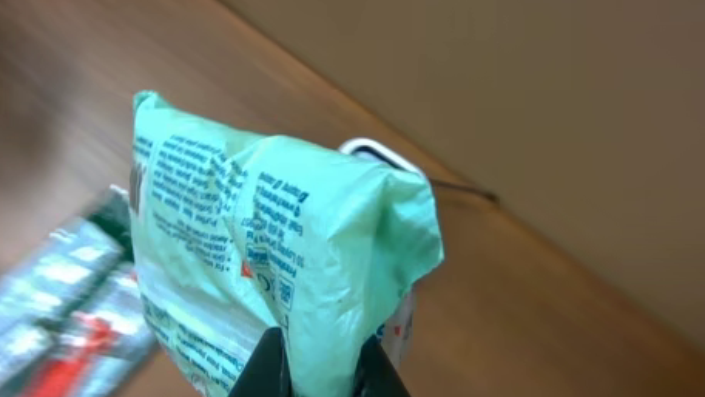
Operator: Farther one, the spot at (699, 67) or the spot at (603, 244)?
Robot: spot at (603, 244)
Operator: Looking at this photo, what's the depth of the spot at (50, 376), in inches?
Robot: 15.2
Operator: Need depth of the spot at (36, 173) from the camera. Use inches.
Robot: 18.8
Operator: Compute the depth difference, the spot at (482, 71) minus the spot at (40, 385). Use inches.
Robot: 3.0
Operator: From the spot at (482, 71), how far is the spot at (50, 376), in inches?
Robot: 17.5
